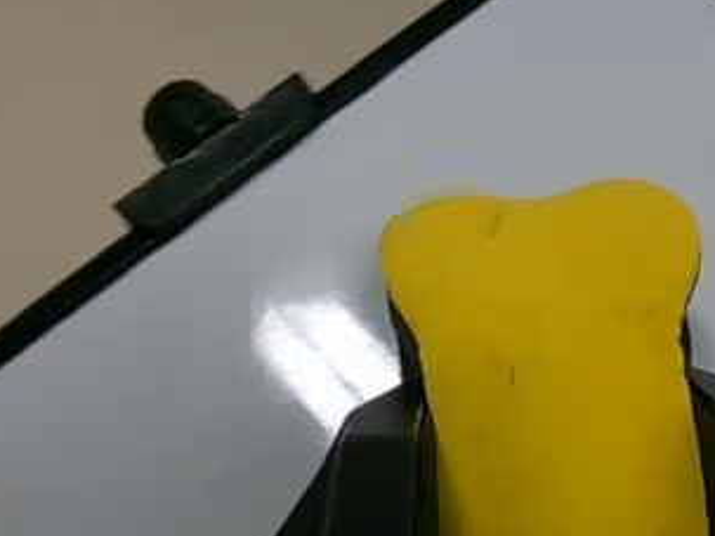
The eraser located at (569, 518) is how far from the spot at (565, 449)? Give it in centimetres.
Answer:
0.7 cm
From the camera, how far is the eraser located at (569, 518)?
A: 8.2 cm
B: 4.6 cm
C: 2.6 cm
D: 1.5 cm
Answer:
A
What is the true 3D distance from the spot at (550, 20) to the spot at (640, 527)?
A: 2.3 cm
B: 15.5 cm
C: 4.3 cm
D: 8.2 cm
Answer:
D
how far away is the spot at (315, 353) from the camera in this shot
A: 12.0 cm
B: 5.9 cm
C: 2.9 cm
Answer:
A
